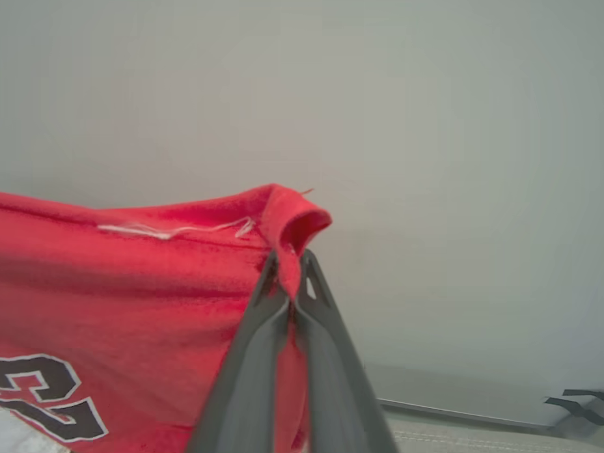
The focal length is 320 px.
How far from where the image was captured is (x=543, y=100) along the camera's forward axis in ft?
0.793

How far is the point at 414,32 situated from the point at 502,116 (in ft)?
0.306

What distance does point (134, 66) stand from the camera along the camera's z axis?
9.55 inches

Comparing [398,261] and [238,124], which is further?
[398,261]

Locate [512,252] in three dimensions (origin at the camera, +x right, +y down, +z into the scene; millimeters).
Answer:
(213, 27, 336)

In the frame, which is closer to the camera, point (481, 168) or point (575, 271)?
point (481, 168)

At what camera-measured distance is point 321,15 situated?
0.232 m

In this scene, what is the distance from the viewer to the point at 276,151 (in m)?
0.280

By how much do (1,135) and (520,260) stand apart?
21.16 inches

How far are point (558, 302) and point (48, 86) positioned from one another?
1.856 feet

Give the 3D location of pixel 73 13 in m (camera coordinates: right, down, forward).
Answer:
(-0.171, -0.160, 0.222)

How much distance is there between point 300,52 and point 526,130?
0.609 feet

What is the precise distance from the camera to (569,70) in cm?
23.8

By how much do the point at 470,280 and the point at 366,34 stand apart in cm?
27.5

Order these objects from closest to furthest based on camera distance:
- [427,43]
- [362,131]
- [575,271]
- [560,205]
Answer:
1. [427,43]
2. [362,131]
3. [560,205]
4. [575,271]

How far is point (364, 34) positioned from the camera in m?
0.233

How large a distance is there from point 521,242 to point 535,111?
0.136 meters

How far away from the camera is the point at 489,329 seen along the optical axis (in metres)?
0.415

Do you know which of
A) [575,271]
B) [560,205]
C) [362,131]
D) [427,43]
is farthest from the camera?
[575,271]

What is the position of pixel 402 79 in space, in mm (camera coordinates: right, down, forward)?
(74, -108, 240)

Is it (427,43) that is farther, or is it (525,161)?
(525,161)

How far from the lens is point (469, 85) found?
0.239m

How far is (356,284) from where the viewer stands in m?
0.380
